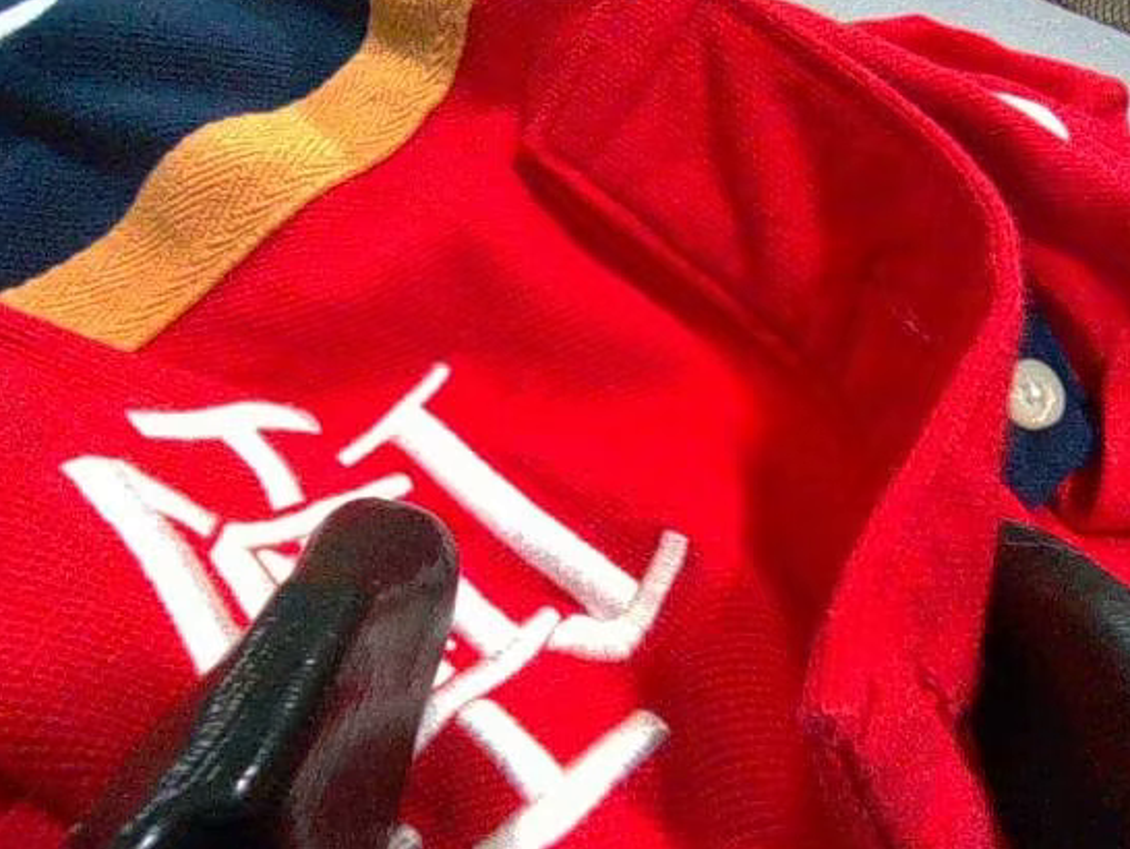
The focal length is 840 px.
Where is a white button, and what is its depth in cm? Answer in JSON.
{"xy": [1037, 404], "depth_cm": 14.1}
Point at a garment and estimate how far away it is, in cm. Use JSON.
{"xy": [642, 276], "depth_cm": 12.3}
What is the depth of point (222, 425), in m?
0.11
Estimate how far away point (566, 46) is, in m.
0.13
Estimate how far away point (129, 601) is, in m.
0.09
